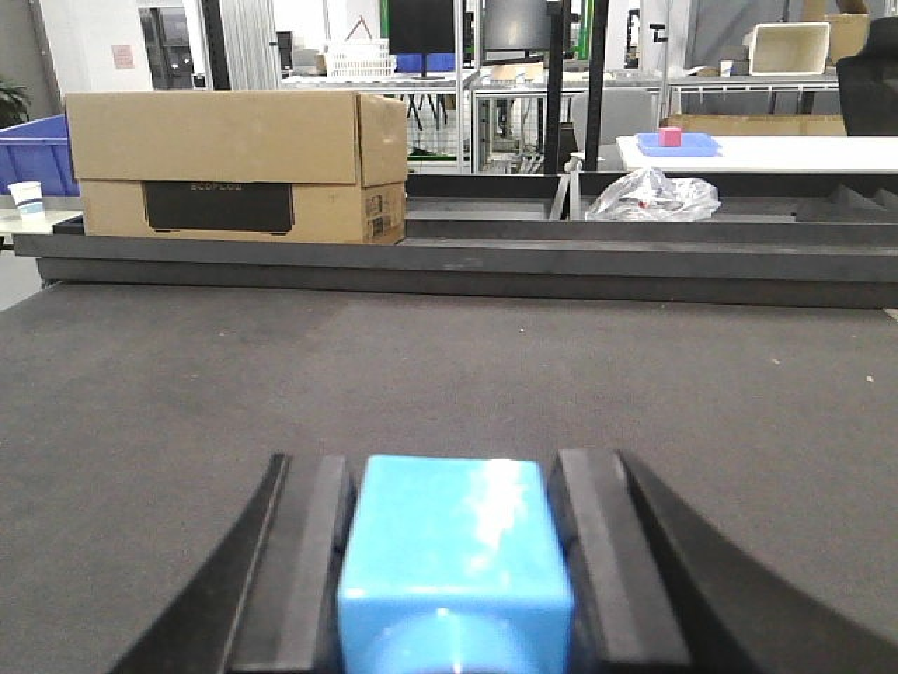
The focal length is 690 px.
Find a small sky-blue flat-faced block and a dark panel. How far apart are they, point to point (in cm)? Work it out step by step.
Small sky-blue flat-faced block: pixel (458, 539), depth: about 9.0 cm
Dark panel: pixel (219, 208), depth: about 105.9 cm
Gap across the image: about 39.7 cm
Depth gap = 105.9 - 9.0 = 96.9 cm
Total distance = sqrt(gap across the image^2 + depth gap^2) = sqrt(39.7^2 + 96.9^2) = 104.7 cm
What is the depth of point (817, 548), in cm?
53.5
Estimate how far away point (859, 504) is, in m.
0.58
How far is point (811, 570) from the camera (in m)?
0.51
